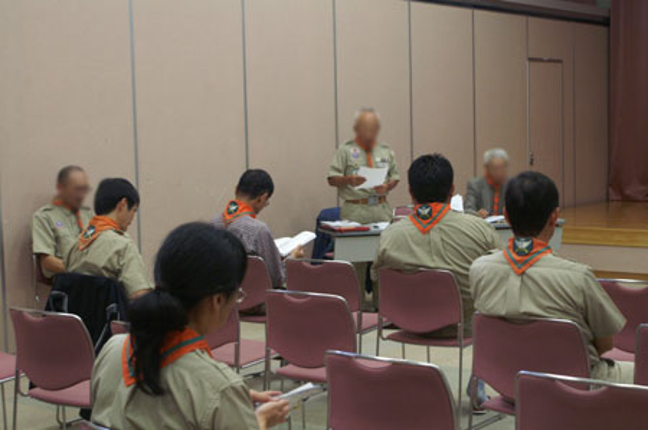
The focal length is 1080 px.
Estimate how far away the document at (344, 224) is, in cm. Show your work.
Opposite edges: (321, 224), (362, 224)
Real span ≈ 31.9 cm
Apparent span = 362 - 321 = 41 px
Depth = focal length × real span / apparent span = 1080 × 31.9 / 41 = 840.3 cm
